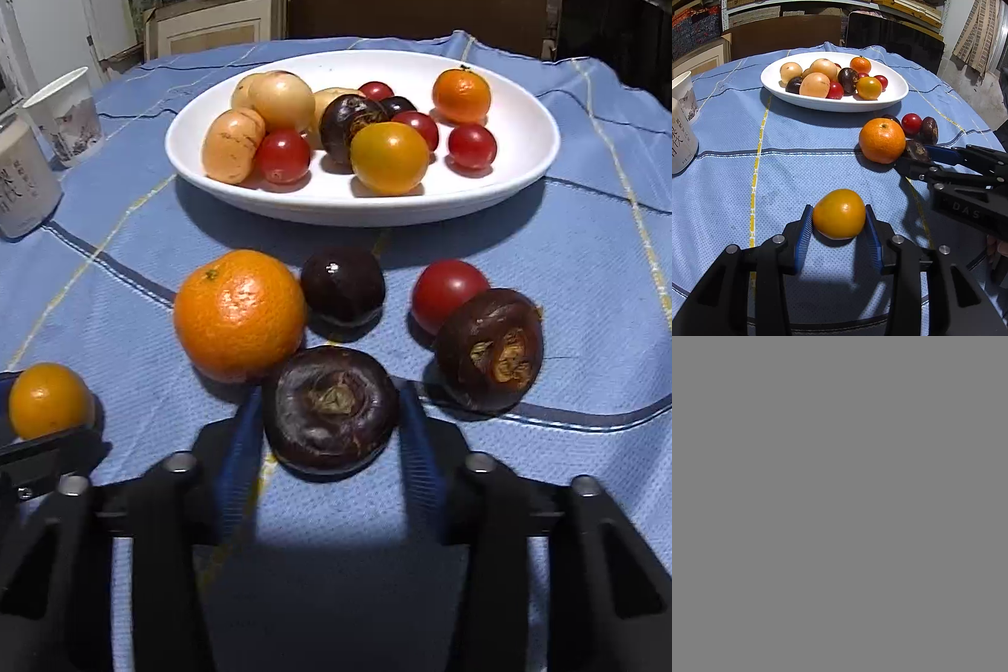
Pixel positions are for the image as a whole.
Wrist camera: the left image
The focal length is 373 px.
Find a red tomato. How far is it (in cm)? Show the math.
Location: (448, 286)
Edges: (413, 317), (472, 265)
Apparent size = √((472 − 413)² + (317 − 265)²) = 79 px
True size ≈ 2.9 cm
Distance from the camera = focal length × true size / apparent size = 373 × 2.9 / 79 = 13.7 cm
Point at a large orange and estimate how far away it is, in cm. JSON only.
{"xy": [239, 314], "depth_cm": 10.9}
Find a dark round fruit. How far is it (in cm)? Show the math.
Location: (343, 286)
Edges: (340, 248), (345, 328)
Apparent size = √((345 − 340)² + (328 − 248)²) = 80 px
True size ≈ 3.0 cm
Distance from the camera = focal length × true size / apparent size = 373 × 3.0 / 80 = 14.0 cm
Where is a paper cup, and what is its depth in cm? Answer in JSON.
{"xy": [67, 119], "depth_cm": 24.5}
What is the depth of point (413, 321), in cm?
14.8
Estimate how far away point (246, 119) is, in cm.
17.1
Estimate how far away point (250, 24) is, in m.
1.00
